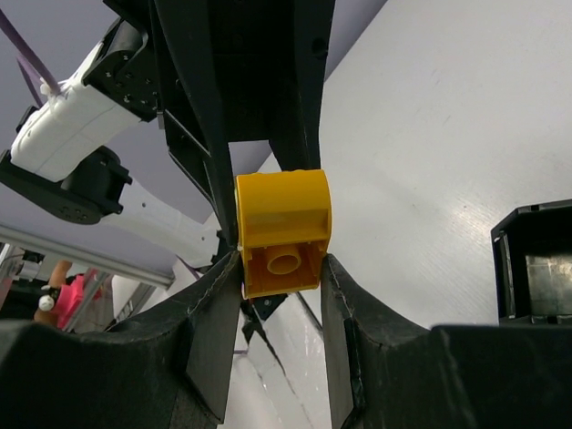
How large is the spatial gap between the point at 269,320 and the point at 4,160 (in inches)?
18.12

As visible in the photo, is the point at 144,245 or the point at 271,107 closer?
the point at 271,107

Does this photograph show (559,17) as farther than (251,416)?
No

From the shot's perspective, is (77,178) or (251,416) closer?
(77,178)

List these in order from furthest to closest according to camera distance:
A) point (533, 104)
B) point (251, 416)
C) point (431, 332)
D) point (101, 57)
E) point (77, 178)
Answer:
point (251, 416), point (533, 104), point (77, 178), point (101, 57), point (431, 332)

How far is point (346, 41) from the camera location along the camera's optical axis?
0.875m

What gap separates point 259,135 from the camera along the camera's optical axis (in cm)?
19.9

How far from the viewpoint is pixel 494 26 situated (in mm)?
563

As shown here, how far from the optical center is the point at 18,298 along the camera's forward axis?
1.320 m

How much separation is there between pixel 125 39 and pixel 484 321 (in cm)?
45.1

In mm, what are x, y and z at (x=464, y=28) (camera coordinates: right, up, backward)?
(310, 321, -604)

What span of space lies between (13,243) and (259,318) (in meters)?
0.506

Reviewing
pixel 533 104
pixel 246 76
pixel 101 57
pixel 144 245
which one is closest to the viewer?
pixel 246 76

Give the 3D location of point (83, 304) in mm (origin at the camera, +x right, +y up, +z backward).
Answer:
(-660, -294, -1173)

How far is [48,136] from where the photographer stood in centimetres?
34.8

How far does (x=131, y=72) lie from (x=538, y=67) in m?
0.525

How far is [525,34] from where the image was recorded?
0.517 metres

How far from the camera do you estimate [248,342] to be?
2.230 ft

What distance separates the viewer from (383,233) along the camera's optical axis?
0.558 metres

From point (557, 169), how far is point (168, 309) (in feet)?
1.604

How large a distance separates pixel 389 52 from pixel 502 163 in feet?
1.229

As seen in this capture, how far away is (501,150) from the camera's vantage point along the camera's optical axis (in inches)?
18.65

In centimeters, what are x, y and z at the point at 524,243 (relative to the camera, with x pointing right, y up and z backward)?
(27.5, -3.4, -40.3)
